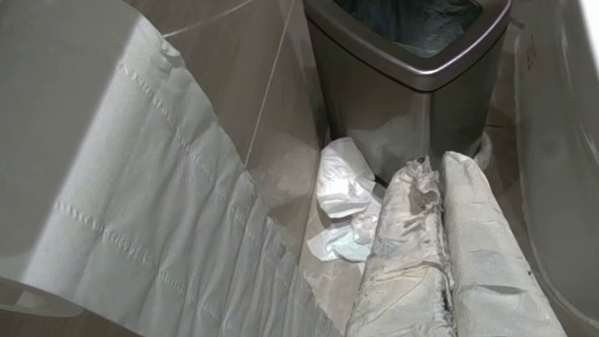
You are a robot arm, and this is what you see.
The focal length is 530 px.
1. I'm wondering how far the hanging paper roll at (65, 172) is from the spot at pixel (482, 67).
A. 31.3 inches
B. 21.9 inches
B
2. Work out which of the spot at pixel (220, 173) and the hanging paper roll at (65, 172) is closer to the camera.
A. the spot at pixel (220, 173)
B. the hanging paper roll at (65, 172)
B
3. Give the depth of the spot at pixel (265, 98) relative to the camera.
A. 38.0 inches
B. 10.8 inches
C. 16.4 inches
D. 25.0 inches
D
